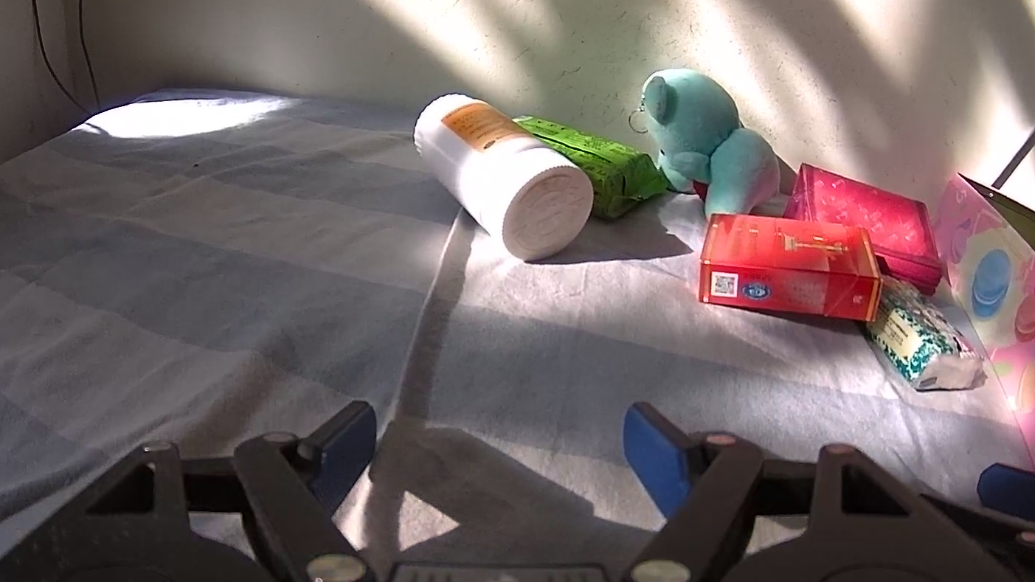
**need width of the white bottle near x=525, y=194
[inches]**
I'd estimate 1.8 inches.

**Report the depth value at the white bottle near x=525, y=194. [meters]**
The depth is 0.236 meters.

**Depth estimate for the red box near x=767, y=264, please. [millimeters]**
Maybe 229 millimeters.

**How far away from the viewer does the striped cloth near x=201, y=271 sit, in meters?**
The striped cloth near x=201, y=271 sits about 0.225 meters away.

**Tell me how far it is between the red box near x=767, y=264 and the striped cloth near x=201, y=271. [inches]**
The distance is about 10.1 inches.

